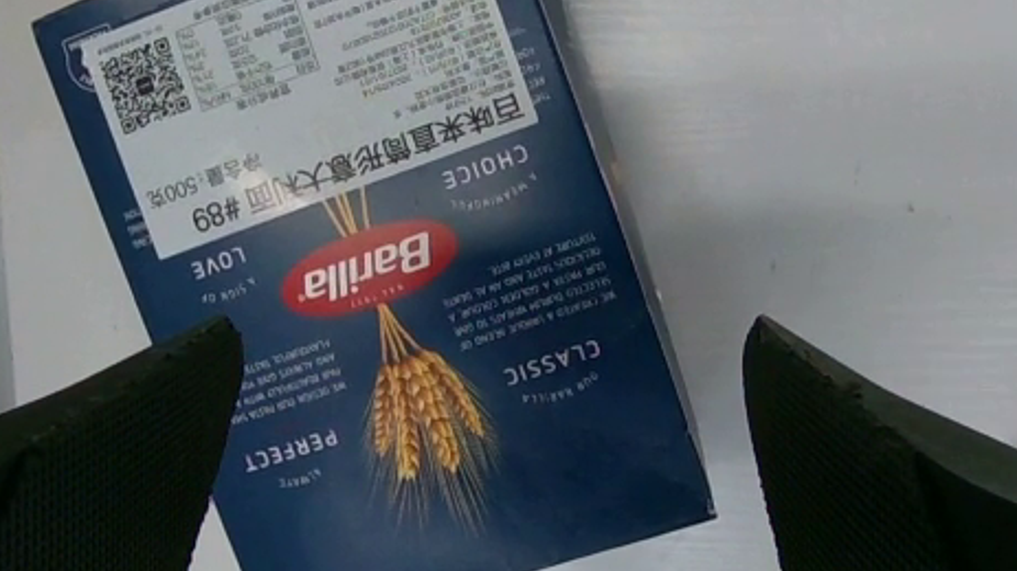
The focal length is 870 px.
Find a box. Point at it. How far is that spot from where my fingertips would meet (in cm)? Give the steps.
Where the fingertips would meet: pixel (485, 329), depth: about 14.9 cm
Box: pixel (337, 146), depth: about 23.5 cm
Ahead = object depth - fingertip depth = 23.5 - 14.9 = 8.6 cm
Right of the fingertips: about -4.4 cm
Down from the fingertips: about -4.0 cm
Total distance = sqrt(ahead^2 + right^2 + down^2) = sqrt(8.6^2 + (-4.4)^2 + (-4.0)^2) = 10.5 cm
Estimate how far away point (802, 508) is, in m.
0.111
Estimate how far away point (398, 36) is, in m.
0.234
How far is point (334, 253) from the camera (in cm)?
23.7
